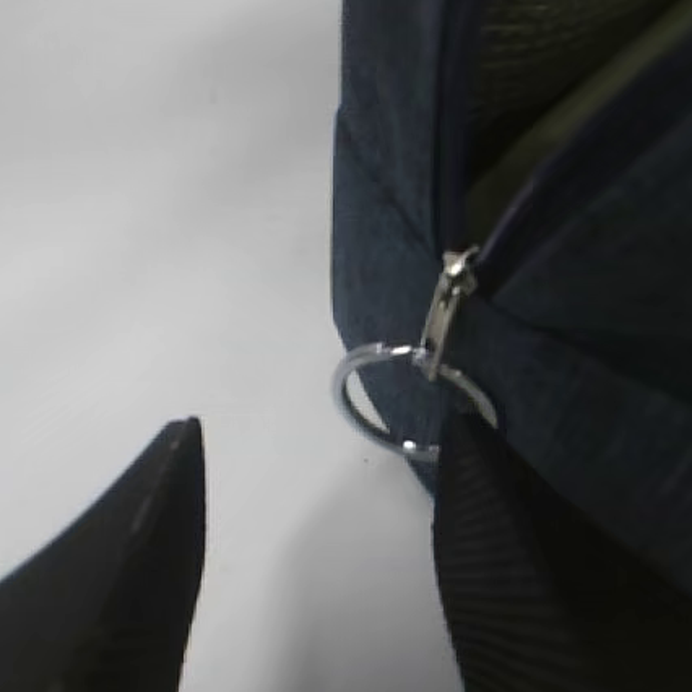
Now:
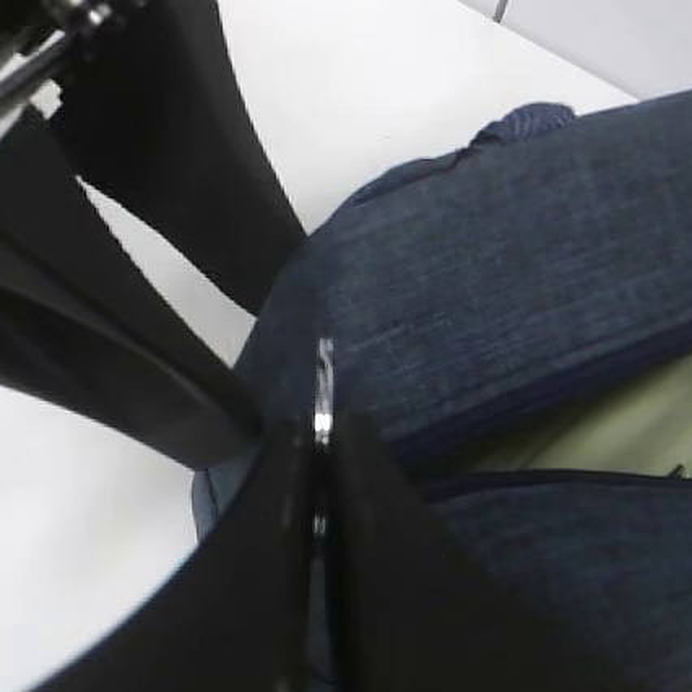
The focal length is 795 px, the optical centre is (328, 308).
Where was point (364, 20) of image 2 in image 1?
out of view
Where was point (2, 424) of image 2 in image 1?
[63, 284]
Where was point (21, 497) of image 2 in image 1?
[96, 358]
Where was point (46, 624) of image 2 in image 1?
hidden
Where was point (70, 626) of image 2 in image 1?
hidden
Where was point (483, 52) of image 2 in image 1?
out of view
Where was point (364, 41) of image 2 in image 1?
out of view
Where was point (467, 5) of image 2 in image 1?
out of view
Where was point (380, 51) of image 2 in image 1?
out of view
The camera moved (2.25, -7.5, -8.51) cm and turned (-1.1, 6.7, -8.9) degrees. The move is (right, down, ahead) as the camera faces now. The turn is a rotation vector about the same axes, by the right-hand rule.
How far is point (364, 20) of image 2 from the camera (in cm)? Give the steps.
Match in image 1: out of view, so can't triangulate
Depth ≈ 55.0 cm
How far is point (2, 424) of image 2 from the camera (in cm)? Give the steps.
Match in image 1: (63, 284)
Lens distortion: small
Without the rotation = (63, 284) rotated by (1.1, -6.7, 8.9) degrees = (-36, 217)
Disparity in y = 217 − 424 = -207 px
Pixels from centre = 217 − 308 = -91 px
Depth = (focal length × move down − pixels from centre × move ahead) ÷ disparity = (795 × (-7.5) − (-91) × (-8.51)) ÷ (-207) = (-5962.5 − 774.41) ÷ (-207) = -6736.91 ÷ (-207) = 32.5 cm
